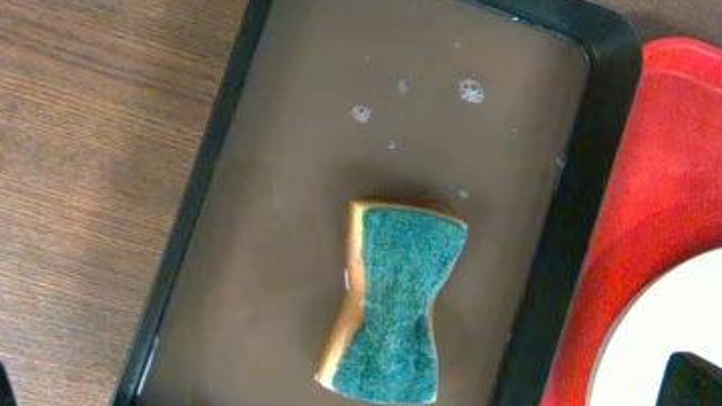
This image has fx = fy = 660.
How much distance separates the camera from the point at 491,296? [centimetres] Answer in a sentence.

In camera coordinates, the point at 491,296 has a depth of 34.4cm.

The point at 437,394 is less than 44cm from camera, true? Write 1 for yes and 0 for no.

1

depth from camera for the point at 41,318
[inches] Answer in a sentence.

The camera sees the point at 41,318 at a depth of 12.1in.

